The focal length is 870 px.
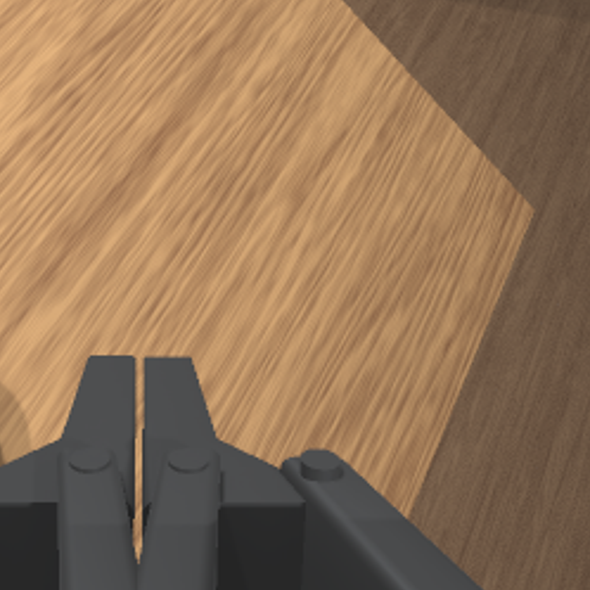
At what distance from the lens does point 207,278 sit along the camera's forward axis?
44.5 centimetres

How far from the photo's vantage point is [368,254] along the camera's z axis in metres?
0.52

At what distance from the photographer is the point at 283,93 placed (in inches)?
19.38

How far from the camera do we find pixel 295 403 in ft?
1.54

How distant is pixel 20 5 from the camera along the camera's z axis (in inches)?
15.59
